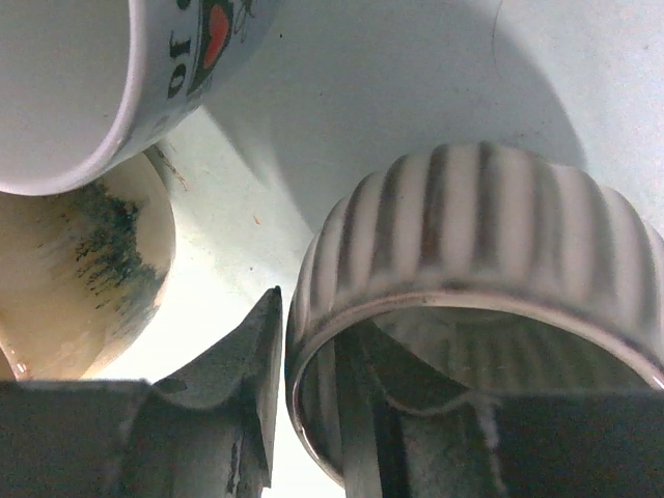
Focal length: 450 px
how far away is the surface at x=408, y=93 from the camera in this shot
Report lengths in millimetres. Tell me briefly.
Depth: 138 mm.

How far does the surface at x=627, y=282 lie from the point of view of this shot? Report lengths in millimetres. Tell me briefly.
Roughly 82 mm from the viewpoint.

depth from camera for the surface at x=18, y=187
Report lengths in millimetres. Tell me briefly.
76 mm.

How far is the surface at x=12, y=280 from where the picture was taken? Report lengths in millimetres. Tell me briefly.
Depth: 105 mm.

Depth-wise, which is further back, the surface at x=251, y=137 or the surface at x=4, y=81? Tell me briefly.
The surface at x=251, y=137, by depth.

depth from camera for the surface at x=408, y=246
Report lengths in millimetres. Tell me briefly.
About 89 mm.

